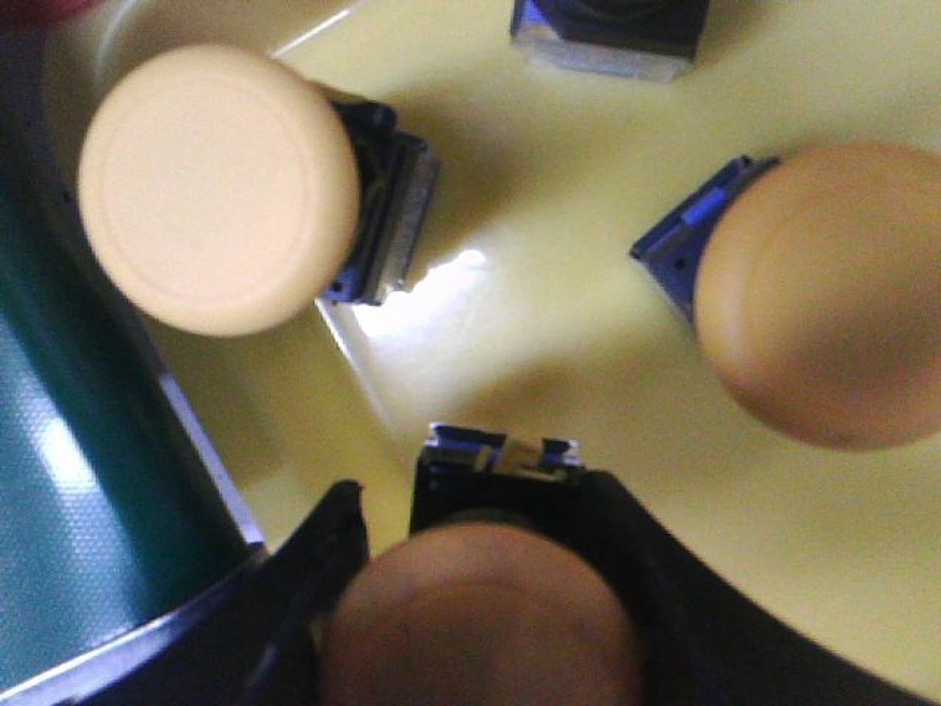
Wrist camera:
**Question:** Does the yellow button @ (221, 183) measure less than 0.02m from side to side? Yes or no?
**Answer:** No

**Question:** Seen from the camera, which is farther off, the yellow button @ (221, 183) or the yellow tray? Answer in a sentence.
**Answer:** The yellow tray lies farther out.

